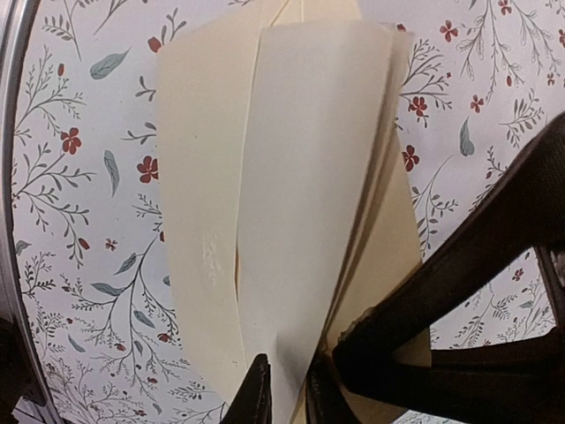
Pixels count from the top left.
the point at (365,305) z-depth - 73 mm
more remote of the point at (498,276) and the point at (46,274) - the point at (498,276)
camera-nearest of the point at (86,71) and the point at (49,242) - the point at (86,71)
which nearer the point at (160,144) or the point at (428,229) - the point at (160,144)
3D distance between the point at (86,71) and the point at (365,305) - 198 mm
